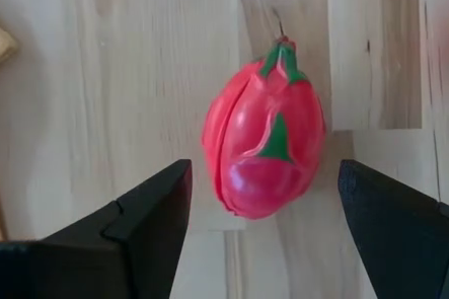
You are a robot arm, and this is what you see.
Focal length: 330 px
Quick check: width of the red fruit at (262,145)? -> Roughly 46 mm.
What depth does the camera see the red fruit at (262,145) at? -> Roughly 111 mm.
